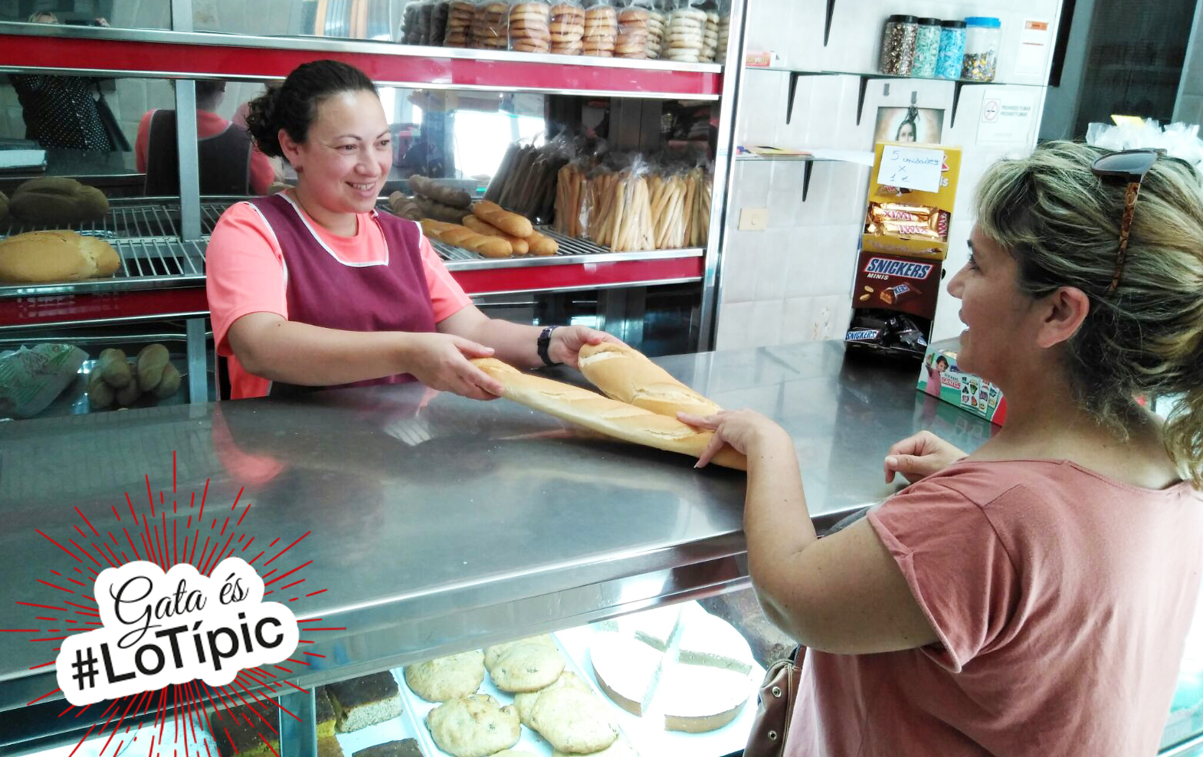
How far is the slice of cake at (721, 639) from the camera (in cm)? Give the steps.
Edge pixels: (679, 646), (755, 660)
Physical size: about 13.7 cm
Size in the image = sqrt((755 - 679)^2 + (660 - 646)^2) = 77 px
Focal length: about 870 px
Depth = focal length * physical size / size in the image = 870 * 13.7 / 77 = 154.8 cm
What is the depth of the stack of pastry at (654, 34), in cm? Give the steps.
Edge pixels: (658, 11), (653, 59)
Physical size: about 15.4 cm
Size in the image = sqrt((658 - 653)^2 + (59 - 11)^2) = 48 px
Depth = focal length * physical size / size in the image = 870 * 15.4 / 48 = 279.1 cm
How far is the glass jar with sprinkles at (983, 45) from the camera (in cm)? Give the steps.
Edge pixels: (983, 16), (979, 82)
Physical size: about 27.9 cm
Size in the image = sqrt((983 - 979)^2 + (82 - 16)^2) = 66 px
Depth = focal length * physical size / size in the image = 870 * 27.9 / 66 = 367.8 cm
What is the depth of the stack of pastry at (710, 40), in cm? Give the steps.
Edge pixels: (713, 12), (706, 62)
Physical size: about 16.4 cm
Size in the image = sqrt((713 - 706)^2 + (62 - 12)^2) = 50 px
Depth = focal length * physical size / size in the image = 870 * 16.4 / 50 = 285.4 cm
